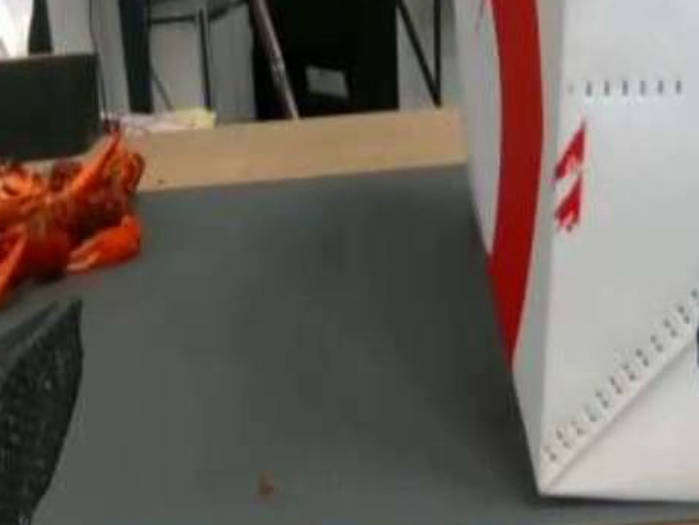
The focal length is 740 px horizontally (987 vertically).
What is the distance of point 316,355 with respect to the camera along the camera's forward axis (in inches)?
13.20

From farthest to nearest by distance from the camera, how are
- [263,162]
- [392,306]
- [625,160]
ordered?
[263,162] → [392,306] → [625,160]

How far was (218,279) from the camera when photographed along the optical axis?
42.2 cm

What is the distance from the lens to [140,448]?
27.8cm

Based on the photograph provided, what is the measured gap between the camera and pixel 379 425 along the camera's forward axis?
0.921 feet

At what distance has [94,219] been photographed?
19.02 inches

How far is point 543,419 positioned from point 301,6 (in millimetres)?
2687

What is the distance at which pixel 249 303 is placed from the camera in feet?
1.277

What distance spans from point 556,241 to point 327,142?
53.3cm

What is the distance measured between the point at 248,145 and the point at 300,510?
52.6 cm

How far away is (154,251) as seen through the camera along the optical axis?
0.472m

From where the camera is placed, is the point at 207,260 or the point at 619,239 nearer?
the point at 619,239

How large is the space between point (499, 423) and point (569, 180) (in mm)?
98

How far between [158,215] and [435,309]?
25.3 cm

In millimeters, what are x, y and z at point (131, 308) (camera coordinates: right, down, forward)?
(-117, 19, 394)

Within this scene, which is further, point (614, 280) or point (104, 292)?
point (104, 292)

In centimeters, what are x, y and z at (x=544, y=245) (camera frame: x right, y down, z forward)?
(5.5, -0.3, 21.0)

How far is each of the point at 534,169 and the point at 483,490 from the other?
3.15 inches

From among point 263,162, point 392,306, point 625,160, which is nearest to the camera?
point 625,160

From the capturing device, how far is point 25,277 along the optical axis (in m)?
0.428

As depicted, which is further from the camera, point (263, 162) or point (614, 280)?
point (263, 162)

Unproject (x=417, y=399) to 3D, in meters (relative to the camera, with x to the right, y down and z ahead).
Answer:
(0.027, 0.041, 0.294)

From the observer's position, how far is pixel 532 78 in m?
0.218
